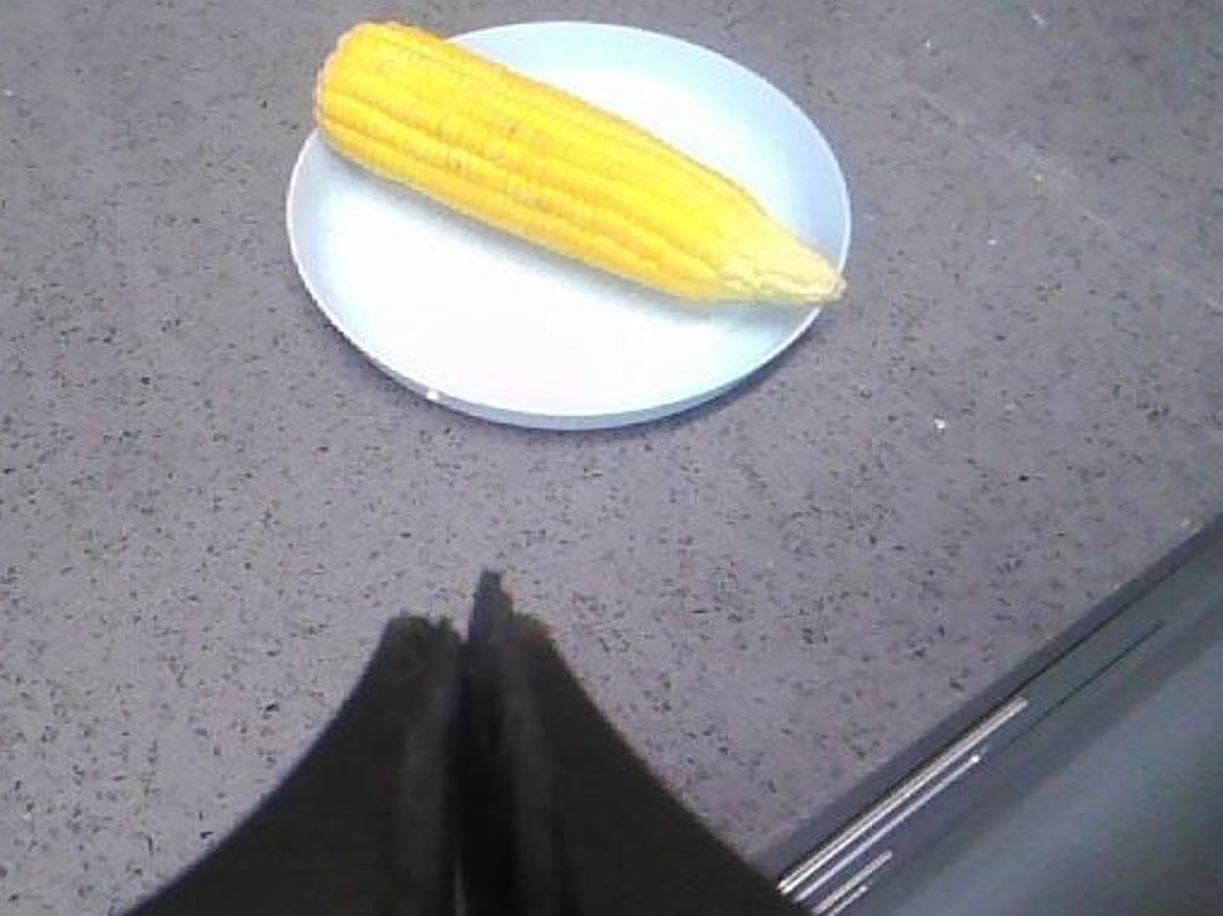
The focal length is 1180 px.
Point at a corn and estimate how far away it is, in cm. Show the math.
Location: (424, 111)
Edge pixels: (322, 69), (838, 293)
Size in pixels = sqrt((838 - 322)^2 + (293 - 69)^2) = 563 px
Real size: about 17.8 cm
Distance = focal length * real size / size in pixels = 1180 * 17.8 / 563 = 37.3 cm
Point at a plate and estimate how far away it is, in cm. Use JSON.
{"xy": [498, 328], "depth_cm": 37.4}
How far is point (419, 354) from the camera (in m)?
0.364
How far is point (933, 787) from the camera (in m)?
0.292
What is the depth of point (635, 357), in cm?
36.5
